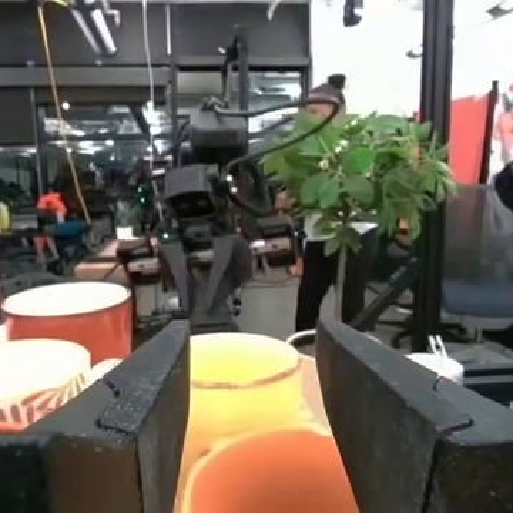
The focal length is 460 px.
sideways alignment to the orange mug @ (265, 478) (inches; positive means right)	0.5
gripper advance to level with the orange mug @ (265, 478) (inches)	2.1
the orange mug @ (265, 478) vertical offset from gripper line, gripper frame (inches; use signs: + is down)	3.7
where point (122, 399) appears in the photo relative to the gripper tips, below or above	below
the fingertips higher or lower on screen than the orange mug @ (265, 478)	higher
